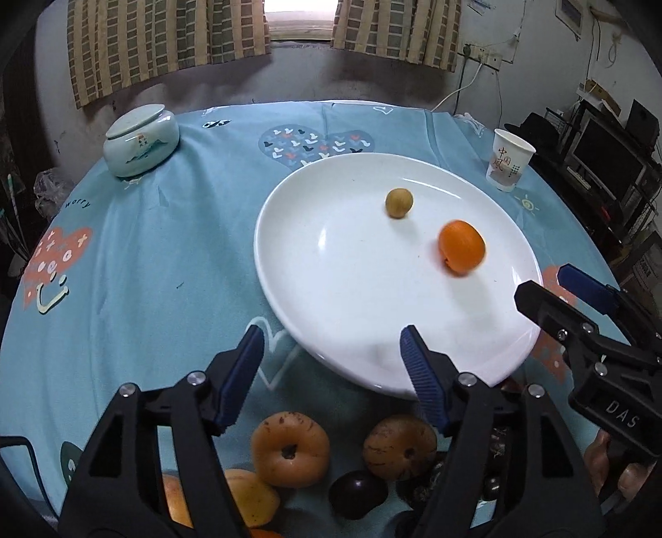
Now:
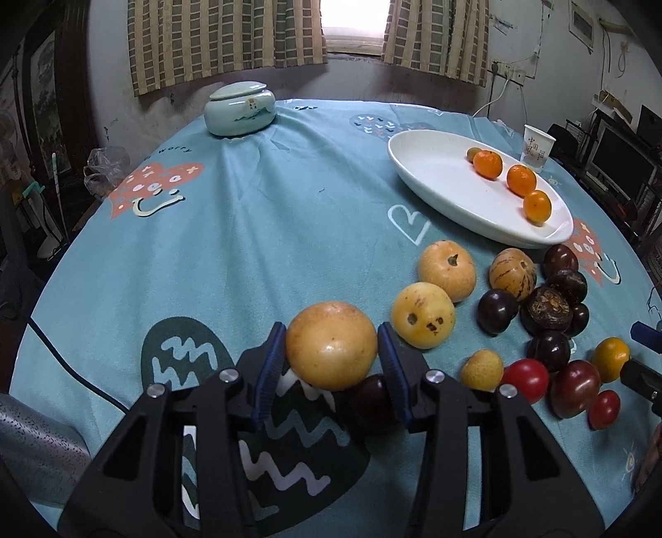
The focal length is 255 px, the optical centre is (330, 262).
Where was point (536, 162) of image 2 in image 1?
[507, 179]
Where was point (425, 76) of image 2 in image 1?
[384, 62]
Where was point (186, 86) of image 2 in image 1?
[126, 91]
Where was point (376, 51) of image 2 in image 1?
[326, 36]
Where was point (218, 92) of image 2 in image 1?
[115, 125]
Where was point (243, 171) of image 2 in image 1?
[115, 252]
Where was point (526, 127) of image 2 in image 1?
[497, 133]
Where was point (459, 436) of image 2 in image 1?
on the gripper
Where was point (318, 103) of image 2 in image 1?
[236, 112]
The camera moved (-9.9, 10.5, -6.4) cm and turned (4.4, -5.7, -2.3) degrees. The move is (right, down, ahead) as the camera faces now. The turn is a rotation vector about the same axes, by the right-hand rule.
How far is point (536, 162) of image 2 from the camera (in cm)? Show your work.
Same point in image 1: (507, 179)
Lens distortion: too large to triangulate
Depth: about 34.5 cm
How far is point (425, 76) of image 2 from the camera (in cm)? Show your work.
Same point in image 1: (384, 62)
Lens distortion: too large to triangulate
Depth: about 82.8 cm
